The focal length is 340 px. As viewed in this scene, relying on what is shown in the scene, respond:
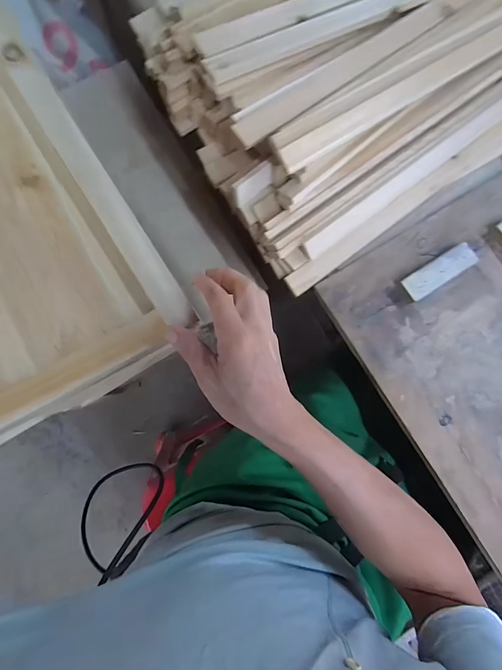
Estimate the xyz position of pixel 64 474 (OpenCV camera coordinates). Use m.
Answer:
(-0.561, 0.419, 1.012)

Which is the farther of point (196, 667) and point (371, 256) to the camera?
point (371, 256)

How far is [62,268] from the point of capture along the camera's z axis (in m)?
0.307

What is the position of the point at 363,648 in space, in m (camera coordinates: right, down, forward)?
(0.071, 0.199, 0.213)

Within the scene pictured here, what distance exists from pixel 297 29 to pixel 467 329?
0.415 meters

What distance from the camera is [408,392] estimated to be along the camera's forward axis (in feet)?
1.345

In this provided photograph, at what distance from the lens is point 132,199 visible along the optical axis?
0.662 m

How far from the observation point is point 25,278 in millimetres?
304

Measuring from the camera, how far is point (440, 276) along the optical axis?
418 mm

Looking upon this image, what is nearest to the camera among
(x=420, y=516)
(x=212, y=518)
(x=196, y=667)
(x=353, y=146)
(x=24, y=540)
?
(x=196, y=667)

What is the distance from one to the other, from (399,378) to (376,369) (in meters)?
0.029

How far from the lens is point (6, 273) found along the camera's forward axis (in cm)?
30.3

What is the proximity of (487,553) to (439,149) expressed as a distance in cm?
50.9

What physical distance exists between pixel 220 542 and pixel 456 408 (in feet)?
1.037

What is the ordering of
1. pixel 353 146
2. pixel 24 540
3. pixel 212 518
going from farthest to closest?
pixel 24 540
pixel 353 146
pixel 212 518

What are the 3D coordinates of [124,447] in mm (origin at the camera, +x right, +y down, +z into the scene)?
(-386, 342, 1023)

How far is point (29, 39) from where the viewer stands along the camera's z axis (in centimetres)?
71.8

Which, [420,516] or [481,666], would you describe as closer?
[481,666]

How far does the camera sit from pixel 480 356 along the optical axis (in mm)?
426

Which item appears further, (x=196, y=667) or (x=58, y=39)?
(x=58, y=39)

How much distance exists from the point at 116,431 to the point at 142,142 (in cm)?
79.3

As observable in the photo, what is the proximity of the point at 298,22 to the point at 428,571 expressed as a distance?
580mm

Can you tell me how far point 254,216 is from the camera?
1.392ft
